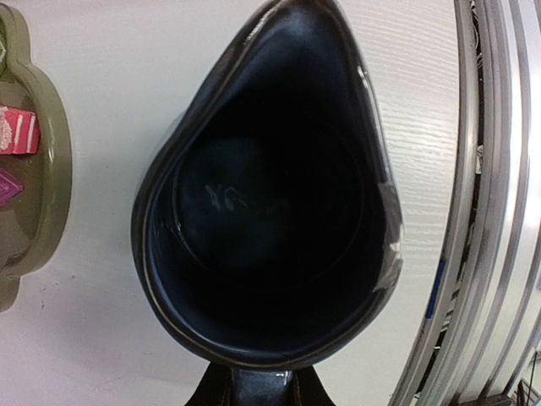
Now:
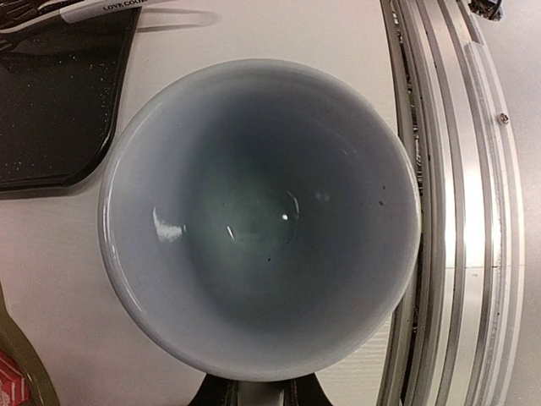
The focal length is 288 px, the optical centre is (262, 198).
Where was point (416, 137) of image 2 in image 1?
out of view
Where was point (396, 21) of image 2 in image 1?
out of view
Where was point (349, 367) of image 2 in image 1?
[423, 54]
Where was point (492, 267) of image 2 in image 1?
out of view
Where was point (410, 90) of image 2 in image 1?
out of view
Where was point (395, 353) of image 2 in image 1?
[466, 60]
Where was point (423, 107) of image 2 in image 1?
out of view
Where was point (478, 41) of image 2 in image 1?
out of view
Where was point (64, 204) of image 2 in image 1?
out of view
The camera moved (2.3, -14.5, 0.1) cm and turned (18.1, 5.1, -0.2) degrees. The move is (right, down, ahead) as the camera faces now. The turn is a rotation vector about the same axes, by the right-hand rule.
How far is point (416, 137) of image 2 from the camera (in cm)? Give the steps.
Same point in image 1: out of view, so can't triangulate
Depth ≈ 19.0 cm
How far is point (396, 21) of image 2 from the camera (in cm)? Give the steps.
Same point in image 1: out of view, so can't triangulate
Depth ≈ 21.4 cm
